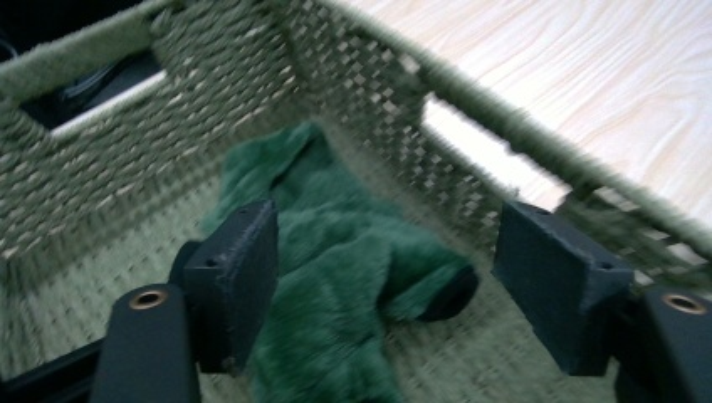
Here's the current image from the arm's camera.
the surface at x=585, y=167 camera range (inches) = 5.2
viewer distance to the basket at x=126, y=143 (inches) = 10.2
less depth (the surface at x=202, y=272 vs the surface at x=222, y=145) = surface at x=202, y=272
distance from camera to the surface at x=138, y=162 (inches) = 10.7
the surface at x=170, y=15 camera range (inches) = 8.8
